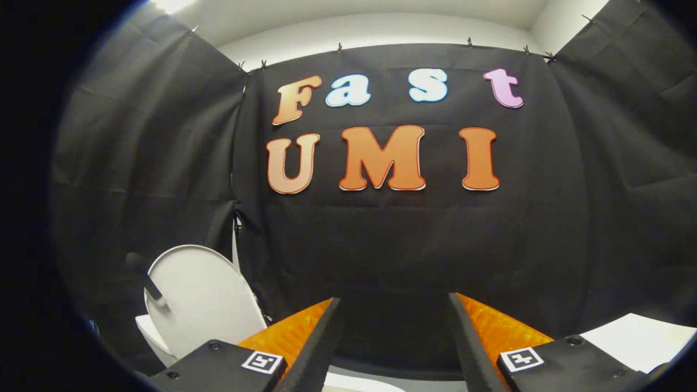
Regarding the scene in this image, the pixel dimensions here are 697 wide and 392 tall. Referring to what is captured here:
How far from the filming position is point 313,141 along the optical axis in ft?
4.050

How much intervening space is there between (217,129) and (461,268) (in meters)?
1.617

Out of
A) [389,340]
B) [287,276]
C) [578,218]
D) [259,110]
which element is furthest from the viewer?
[259,110]

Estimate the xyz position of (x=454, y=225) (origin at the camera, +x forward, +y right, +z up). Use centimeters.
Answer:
(95.6, 45.3, -14.6)

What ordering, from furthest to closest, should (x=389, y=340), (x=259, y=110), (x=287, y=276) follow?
1. (x=259, y=110)
2. (x=287, y=276)
3. (x=389, y=340)

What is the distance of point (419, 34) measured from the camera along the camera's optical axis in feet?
4.018

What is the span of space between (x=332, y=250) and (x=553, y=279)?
3.598 feet

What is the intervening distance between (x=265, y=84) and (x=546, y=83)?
182.4 cm

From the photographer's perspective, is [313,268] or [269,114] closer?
[313,268]

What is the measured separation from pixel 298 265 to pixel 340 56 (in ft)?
4.831

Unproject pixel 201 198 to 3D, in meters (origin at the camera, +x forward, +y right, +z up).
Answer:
(1.157, -0.820, -0.005)

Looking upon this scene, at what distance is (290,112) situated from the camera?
4.406ft

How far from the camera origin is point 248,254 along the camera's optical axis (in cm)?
138.5

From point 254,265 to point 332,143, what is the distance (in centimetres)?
96.3

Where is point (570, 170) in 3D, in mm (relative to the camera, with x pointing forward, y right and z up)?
(784, 1045, 160)

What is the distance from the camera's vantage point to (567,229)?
0.755 meters

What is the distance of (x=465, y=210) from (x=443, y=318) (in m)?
0.605

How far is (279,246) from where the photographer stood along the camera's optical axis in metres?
1.283

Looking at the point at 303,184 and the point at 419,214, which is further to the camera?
the point at 303,184

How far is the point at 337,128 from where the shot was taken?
120.3cm

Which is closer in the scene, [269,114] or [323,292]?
[323,292]

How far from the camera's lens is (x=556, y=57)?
0.845 metres

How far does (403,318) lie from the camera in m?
1.017
